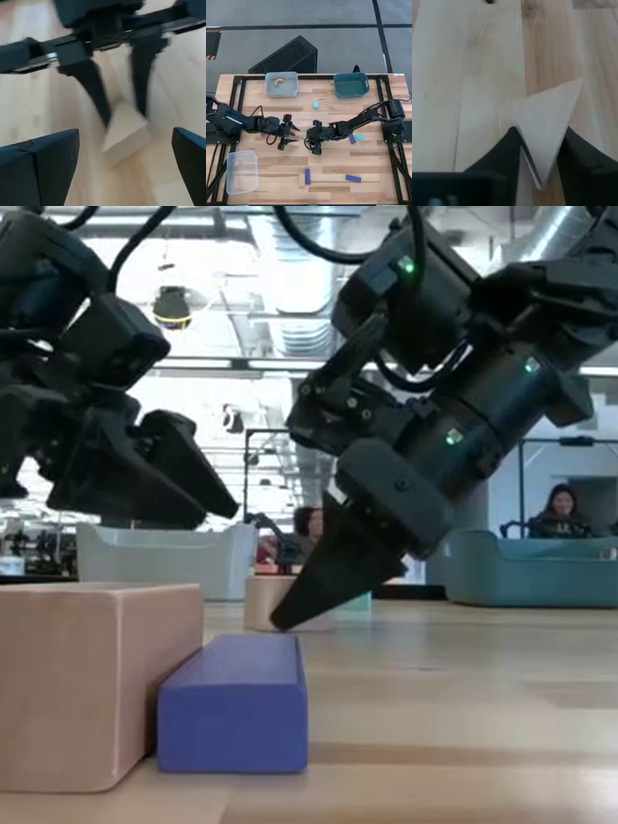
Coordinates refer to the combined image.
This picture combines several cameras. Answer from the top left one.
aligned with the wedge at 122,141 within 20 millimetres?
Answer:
nope
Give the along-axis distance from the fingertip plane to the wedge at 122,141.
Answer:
About 4.7 centimetres.
